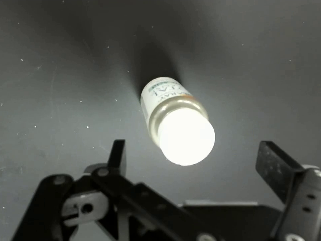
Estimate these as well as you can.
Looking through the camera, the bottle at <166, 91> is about 21 cm away.
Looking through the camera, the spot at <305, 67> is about 30 cm away.
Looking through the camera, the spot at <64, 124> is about 27 cm away.
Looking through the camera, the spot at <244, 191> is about 35 cm away.
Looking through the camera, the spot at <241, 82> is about 29 cm away.
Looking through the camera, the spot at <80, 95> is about 26 cm away.
